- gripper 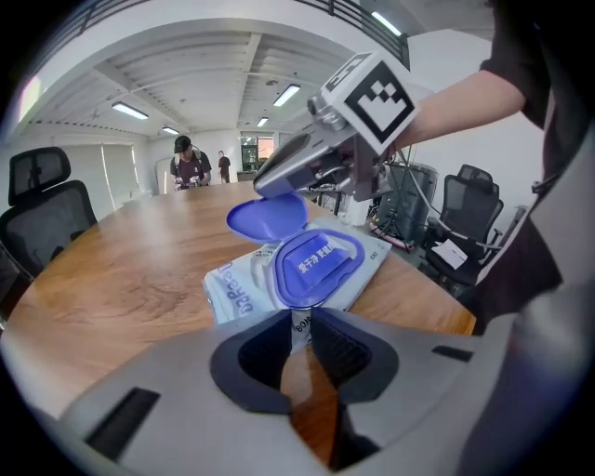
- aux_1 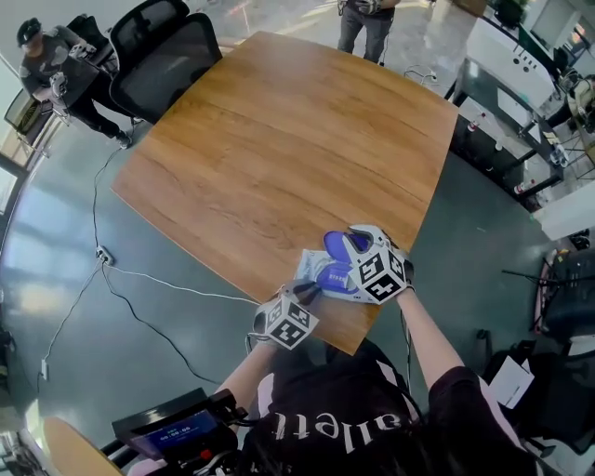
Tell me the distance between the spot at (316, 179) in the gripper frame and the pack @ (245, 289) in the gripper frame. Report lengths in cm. 12.9
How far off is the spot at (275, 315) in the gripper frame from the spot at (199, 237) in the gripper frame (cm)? 21.7
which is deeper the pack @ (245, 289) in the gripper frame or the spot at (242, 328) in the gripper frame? pack @ (245, 289) in the gripper frame
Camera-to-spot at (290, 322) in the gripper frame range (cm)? 10.0
